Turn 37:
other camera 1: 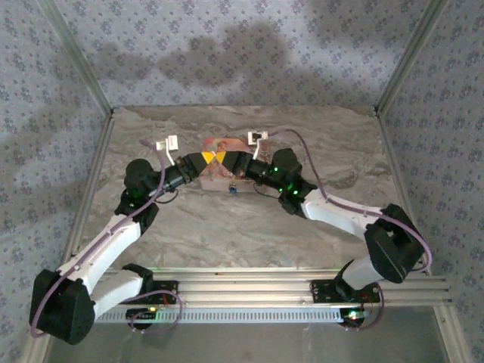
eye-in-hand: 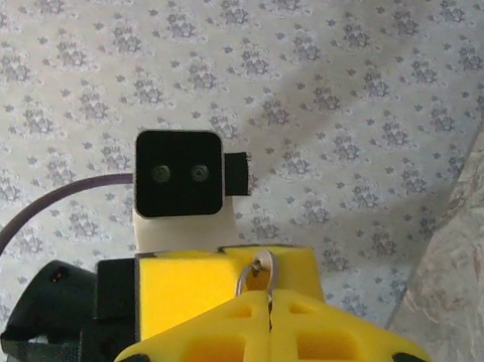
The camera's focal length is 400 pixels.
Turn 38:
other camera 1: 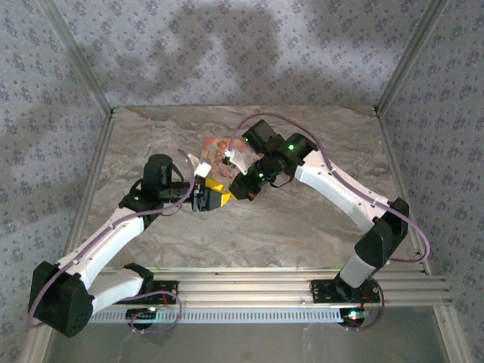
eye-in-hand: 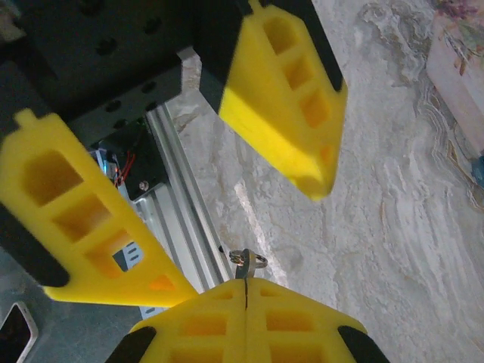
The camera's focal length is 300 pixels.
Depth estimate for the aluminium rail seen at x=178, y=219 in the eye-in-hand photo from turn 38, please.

39.8 cm

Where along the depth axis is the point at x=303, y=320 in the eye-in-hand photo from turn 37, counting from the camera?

7.6 cm

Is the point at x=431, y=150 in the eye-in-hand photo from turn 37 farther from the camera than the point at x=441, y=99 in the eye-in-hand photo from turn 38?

yes

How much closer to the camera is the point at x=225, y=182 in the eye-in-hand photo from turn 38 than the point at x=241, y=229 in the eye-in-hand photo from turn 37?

27.2 cm

